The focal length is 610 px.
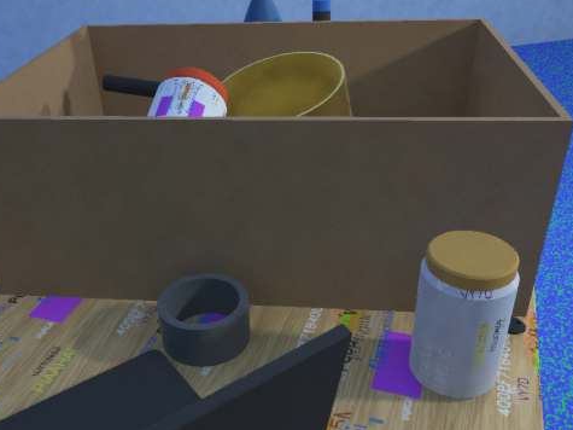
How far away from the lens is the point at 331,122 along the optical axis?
1.867 feet

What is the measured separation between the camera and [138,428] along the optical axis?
1.694 feet

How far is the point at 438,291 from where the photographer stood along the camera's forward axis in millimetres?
512

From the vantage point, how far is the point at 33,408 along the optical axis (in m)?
0.536

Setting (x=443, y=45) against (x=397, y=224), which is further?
(x=443, y=45)

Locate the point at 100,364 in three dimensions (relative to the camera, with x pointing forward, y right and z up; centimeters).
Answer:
(60.2, -18.8, -15.1)

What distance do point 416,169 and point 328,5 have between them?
50.9 cm

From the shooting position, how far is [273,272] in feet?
2.161

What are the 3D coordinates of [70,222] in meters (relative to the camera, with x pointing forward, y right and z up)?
(0.647, -0.234, -0.008)

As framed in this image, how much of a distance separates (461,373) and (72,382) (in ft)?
1.202

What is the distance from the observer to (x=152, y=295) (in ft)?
2.258

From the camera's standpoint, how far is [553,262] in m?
1.940

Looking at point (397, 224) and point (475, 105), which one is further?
point (475, 105)

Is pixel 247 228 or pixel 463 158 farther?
pixel 247 228

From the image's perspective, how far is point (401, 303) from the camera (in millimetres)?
666

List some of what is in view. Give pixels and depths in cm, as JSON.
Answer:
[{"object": "jar", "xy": [463, 312], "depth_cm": 50.7}]

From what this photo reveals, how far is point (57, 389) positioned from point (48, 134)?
0.250m

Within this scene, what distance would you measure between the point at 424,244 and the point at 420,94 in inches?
15.49
